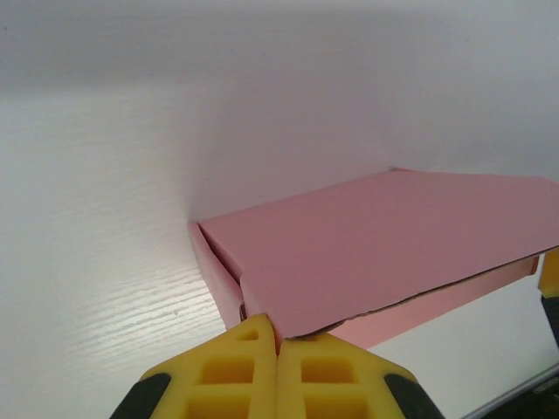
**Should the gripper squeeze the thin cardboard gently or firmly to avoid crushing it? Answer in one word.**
Gently

**Report the depth value at the spot at pixel (x=486, y=17). (Unit: millimeters) Roughly is fine.**
262 millimeters

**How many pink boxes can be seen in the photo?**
One

**is the spot at pixel (x=341, y=214) behind the spot at pixel (x=86, y=350) depth-wise
(yes/no)**
no

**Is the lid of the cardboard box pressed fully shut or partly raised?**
The lid is partly raised, leaving a gap along its front edge.

**Check whether the distance from the camera to the spot at pixel (x=85, y=127) exceeds 370 millimeters. (yes/no)**
no

**I'm trying to figure out if the paper box @ (x=384, y=236) or the spot at pixel (x=189, y=214) is closer to the camera. Which?**
the paper box @ (x=384, y=236)

